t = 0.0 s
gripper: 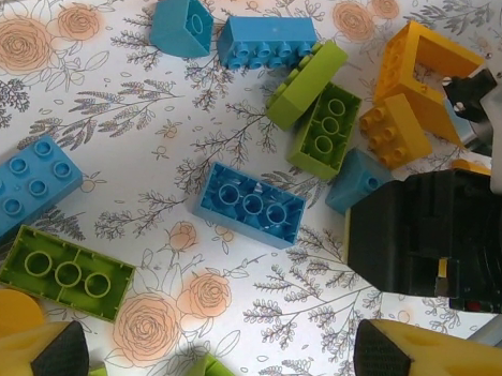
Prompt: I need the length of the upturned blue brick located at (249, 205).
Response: Roughly 6.4 cm at its longest.

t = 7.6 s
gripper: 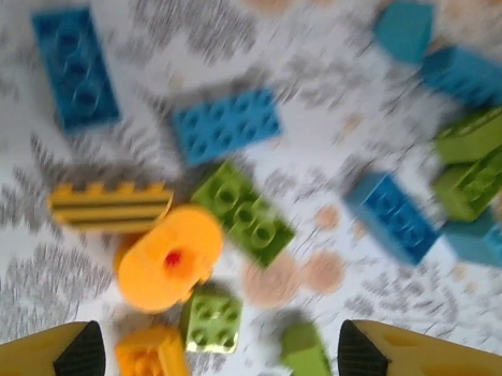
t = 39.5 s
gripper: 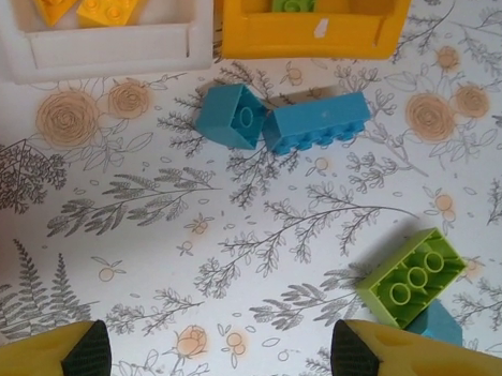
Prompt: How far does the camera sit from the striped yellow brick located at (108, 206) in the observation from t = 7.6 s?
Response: Maybe 21.3 cm.

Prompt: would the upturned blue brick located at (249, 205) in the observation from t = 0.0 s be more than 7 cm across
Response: No

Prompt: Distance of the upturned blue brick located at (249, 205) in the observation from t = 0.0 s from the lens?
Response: It's about 26.2 cm away.

